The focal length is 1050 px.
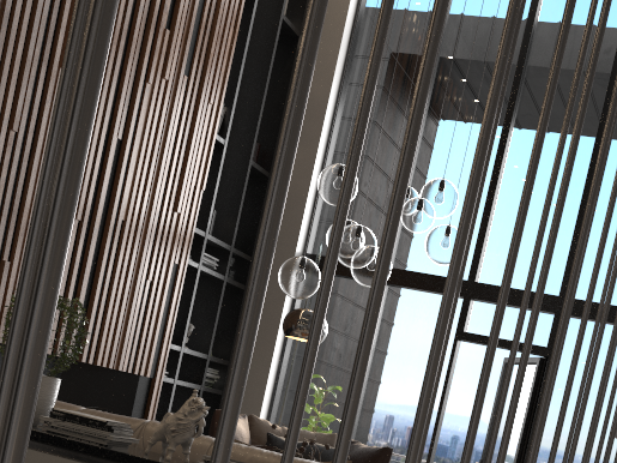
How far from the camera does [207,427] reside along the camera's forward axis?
1016cm

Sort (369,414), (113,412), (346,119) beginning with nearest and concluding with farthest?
(113,412) < (369,414) < (346,119)

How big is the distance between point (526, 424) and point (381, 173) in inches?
110

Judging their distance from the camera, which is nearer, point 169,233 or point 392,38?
point 169,233

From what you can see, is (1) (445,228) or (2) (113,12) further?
(1) (445,228)

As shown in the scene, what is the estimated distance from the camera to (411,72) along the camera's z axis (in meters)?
10.6

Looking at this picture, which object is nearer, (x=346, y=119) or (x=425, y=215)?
(x=425, y=215)

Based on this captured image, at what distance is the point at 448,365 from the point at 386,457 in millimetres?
2046

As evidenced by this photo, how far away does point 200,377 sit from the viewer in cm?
982

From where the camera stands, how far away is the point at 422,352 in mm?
9866

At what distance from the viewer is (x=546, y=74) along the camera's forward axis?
1007cm

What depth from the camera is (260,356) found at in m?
10.2

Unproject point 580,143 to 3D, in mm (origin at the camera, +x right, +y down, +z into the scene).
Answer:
(2449, -775, 9802)

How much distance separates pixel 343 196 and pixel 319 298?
5 cm

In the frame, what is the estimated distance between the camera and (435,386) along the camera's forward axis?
76 cm

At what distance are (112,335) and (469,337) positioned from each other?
3337 millimetres

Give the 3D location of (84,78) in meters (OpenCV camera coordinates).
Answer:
(-0.05, -0.04, 0.27)

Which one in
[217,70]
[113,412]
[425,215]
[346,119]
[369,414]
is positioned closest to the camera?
[425,215]

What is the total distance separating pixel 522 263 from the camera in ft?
31.9

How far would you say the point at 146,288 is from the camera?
8.49 m

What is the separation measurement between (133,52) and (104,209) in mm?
1102

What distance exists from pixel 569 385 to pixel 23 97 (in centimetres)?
635

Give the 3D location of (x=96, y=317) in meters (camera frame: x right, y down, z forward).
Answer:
(-1.57, 0.63, 7.93)
